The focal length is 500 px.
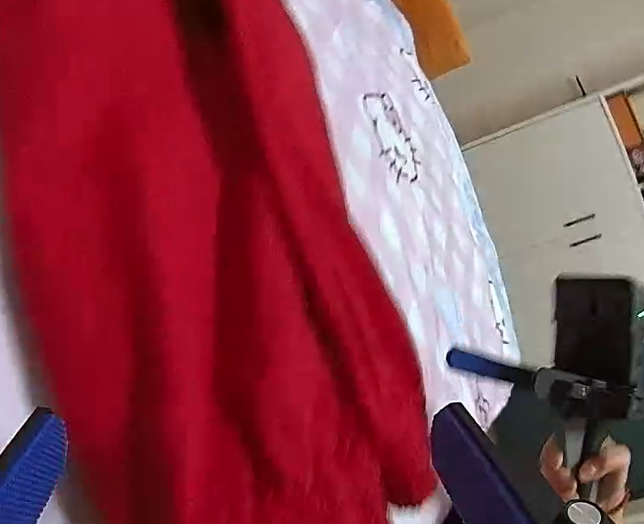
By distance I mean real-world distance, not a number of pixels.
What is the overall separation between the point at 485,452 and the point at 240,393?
0.114 meters

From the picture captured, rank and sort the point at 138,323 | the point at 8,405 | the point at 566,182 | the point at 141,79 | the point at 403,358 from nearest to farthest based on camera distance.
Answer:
the point at 8,405, the point at 138,323, the point at 141,79, the point at 403,358, the point at 566,182

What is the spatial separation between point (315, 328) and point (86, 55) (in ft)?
0.535

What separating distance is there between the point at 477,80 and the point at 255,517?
2.707m

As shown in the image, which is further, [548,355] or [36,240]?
[548,355]

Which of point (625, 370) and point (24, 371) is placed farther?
point (625, 370)

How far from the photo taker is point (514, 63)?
2389 millimetres

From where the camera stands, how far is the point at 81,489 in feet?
0.513

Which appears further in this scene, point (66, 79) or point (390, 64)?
point (390, 64)

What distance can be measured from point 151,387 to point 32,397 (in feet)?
0.149

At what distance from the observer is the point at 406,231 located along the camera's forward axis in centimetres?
58.1

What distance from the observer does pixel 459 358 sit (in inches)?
13.84

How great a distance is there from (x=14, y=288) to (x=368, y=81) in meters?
0.577

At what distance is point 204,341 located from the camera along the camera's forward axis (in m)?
0.192

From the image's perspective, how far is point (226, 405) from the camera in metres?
0.184

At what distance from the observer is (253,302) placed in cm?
20.7

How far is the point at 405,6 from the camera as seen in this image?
1.077m

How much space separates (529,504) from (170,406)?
0.404 ft

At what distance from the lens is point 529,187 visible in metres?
2.046

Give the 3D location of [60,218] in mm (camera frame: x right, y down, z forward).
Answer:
(-98, -17, 171)

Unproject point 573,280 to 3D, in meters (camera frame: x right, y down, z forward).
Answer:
(0.211, 0.013, 0.379)

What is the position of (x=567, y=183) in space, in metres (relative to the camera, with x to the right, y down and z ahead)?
(1.073, -0.337, 1.964)

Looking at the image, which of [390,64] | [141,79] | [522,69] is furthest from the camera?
[522,69]
